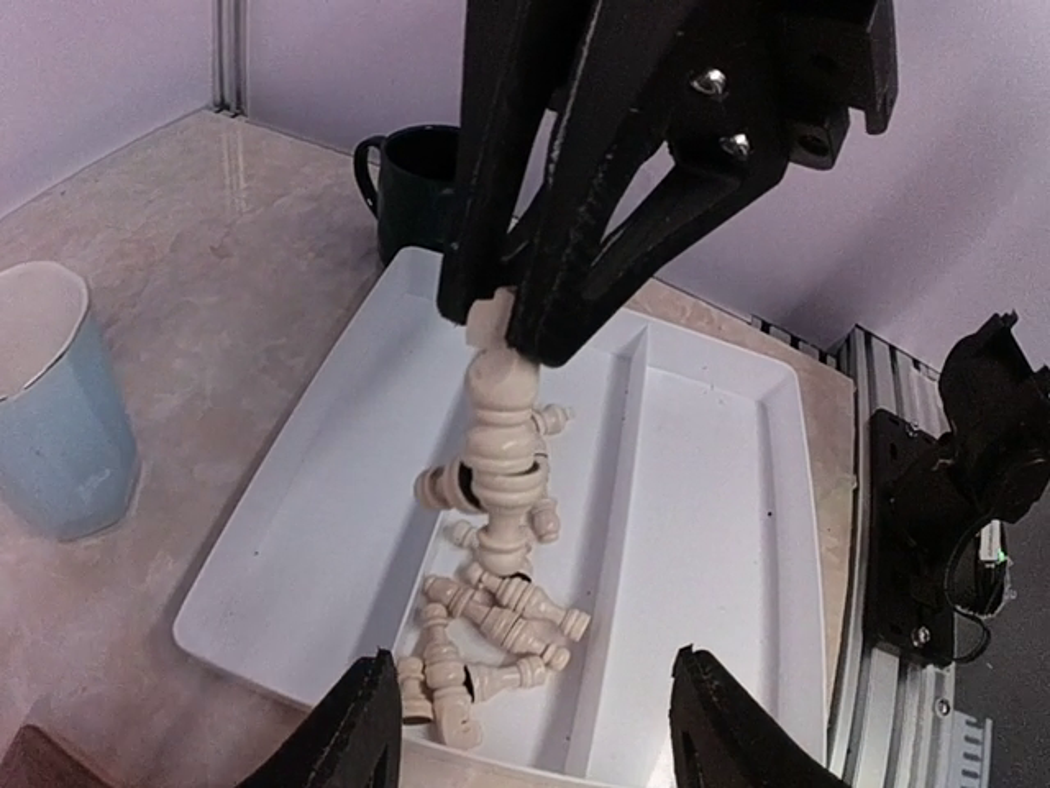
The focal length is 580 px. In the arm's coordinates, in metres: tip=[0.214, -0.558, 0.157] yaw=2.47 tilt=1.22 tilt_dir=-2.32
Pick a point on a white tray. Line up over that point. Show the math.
White tray: at (686, 545)
Going straight down, the gripper lands at: (465, 761)
Error right in the image ~ 0.112 m
Error up in the image ~ 0.112 m
Image right, in the arm's axes = (cos(yaw), sin(yaw)) = (cos(2.47), sin(2.47)) = (-0.783, 0.622)
Image up, in the arm's axes = (-sin(yaw), cos(yaw)) = (-0.622, -0.783)
Move = error right * image right + error up * image up = 0.112 * (-0.783, 0.622) + 0.112 * (-0.622, -0.783) = (-0.157, -0.018) m
Target = tip + move = (0.214, -0.558) + (-0.157, -0.018) = (0.057, -0.576) m
Distance to move = sqrt((-0.157)**2 + (-0.018)**2) = 0.158 m
Already lined up (within 0.02 m)? 0.158 >= 0.02, so no
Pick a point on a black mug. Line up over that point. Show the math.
Black mug: at (410, 201)
Going straight down, the gripper lands at: (465, 761)
Error right in the image ~ -0.056 m
Error up in the image ~ 0.289 m
Image right, in the arm's axes = (cos(yaw), sin(yaw)) = (cos(2.47), sin(2.47)) = (-0.783, 0.622)
Image up, in the arm's axes = (-sin(yaw), cos(yaw)) = (-0.622, -0.783)
Move = error right * image right + error up * image up = -0.056 * (-0.783, 0.622) + 0.289 * (-0.622, -0.783) = (-0.136, -0.261) m
Target = tip + move = (0.214, -0.558) + (-0.136, -0.261) = (0.078, -0.819) m
Distance to move = sqrt((-0.136)**2 + (-0.261)**2) = 0.294 m
Already lined up (within 0.02 m)? 0.294 >= 0.02, so no
